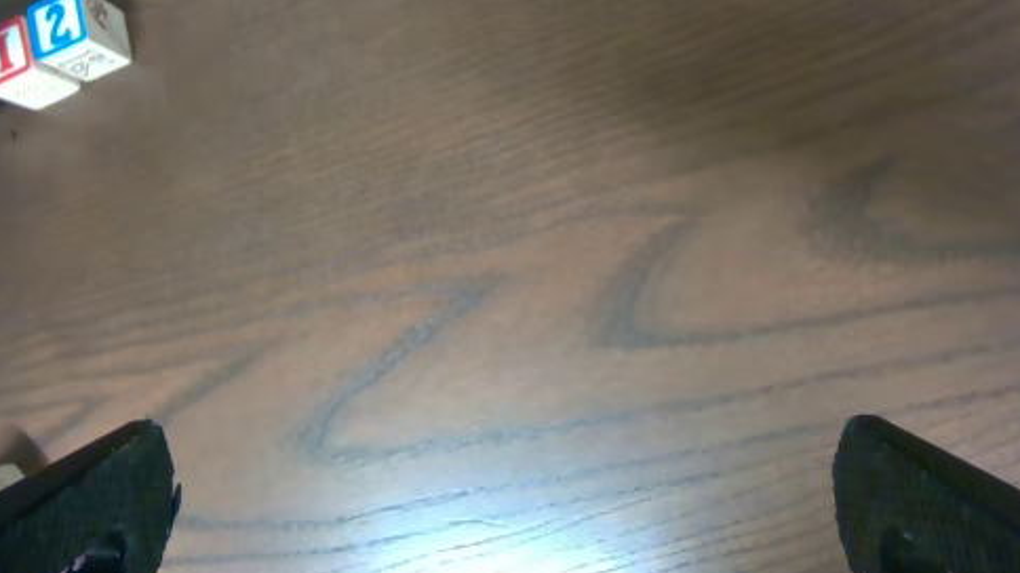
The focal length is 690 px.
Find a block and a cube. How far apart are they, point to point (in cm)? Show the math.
Block: pixel (81, 36), depth ≈ 30.8 cm
Cube: pixel (28, 85), depth ≈ 32.4 cm
Offset across the image ≈ 4.0 cm
Depth offset = 32.4 - 30.8 = 1.6 cm
Total distance = √(offset across the image² + depth offset²) = √(4.0² + 1.6²) = 4.3 cm
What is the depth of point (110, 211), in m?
0.329
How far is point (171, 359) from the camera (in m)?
0.311
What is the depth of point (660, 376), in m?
0.265
